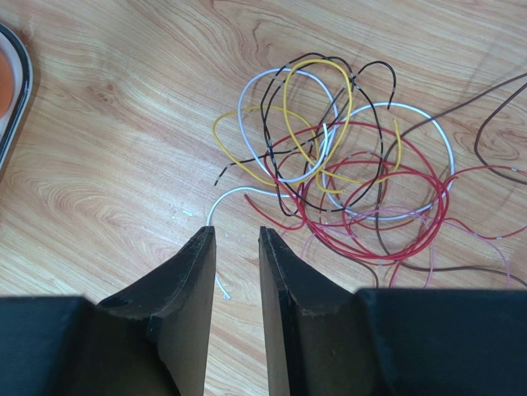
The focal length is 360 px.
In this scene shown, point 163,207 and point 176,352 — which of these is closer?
point 176,352

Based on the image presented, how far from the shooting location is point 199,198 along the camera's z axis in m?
0.296

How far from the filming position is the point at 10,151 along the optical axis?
1.014 feet

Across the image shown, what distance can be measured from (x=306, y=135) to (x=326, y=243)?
8.6cm

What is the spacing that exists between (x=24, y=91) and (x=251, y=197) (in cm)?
21.2

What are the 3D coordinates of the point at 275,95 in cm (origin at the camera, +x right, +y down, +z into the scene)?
(0.9, -8.0, 27.8)

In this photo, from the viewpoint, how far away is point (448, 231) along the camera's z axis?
27.9 centimetres

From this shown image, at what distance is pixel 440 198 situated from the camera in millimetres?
272

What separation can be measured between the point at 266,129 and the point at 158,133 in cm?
9.1

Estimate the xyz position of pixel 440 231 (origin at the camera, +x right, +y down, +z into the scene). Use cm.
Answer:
(13.4, 2.6, 28.0)

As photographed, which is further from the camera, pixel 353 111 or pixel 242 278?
pixel 242 278

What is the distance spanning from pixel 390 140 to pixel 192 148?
155 mm

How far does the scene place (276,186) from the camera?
0.944ft

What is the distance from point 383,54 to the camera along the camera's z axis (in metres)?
0.266

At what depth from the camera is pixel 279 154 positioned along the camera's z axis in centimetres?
28.4

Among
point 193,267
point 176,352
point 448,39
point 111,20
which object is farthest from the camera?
point 111,20

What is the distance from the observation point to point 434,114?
0.879ft
